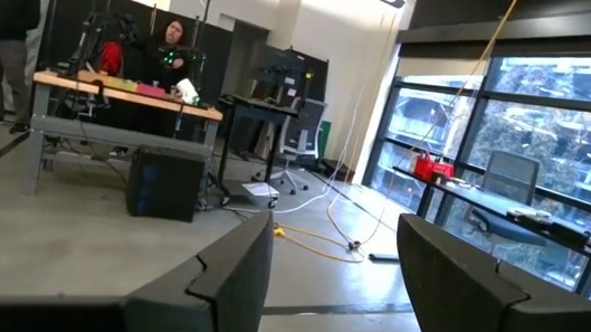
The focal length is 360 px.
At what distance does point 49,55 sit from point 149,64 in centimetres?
139.1

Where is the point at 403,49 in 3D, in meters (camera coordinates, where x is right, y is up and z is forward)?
(1.441, 1.544, 4.764)

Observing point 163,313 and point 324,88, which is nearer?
point 163,313

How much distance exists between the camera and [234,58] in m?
4.42

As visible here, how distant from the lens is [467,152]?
384.5 cm

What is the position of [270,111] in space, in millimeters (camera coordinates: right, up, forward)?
(-219, 491, 3254)

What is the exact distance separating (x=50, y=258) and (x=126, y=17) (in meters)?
1.99

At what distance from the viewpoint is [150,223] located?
8.174 ft

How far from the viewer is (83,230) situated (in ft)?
7.16

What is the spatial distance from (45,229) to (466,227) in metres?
3.61

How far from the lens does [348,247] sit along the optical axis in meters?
2.94

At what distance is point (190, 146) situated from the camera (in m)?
2.71

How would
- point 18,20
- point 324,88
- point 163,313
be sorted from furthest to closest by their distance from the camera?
point 324,88 → point 18,20 → point 163,313

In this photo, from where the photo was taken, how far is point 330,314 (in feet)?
6.50

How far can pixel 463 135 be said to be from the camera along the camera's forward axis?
3.89 metres

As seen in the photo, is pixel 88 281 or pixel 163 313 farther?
pixel 88 281

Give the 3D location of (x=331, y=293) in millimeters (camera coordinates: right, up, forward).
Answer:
(218, -772, 2190)

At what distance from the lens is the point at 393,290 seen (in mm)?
2449

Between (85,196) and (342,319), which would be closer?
(342,319)

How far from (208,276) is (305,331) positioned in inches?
74.52

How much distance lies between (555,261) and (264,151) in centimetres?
292.1

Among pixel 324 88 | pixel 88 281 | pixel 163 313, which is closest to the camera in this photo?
pixel 163 313

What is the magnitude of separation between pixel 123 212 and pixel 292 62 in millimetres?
1758
